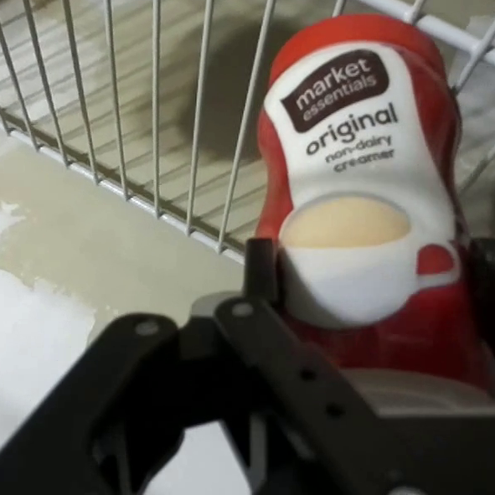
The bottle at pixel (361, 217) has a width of 5.4 centimeters.
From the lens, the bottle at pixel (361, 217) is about 15.5 centimeters away.
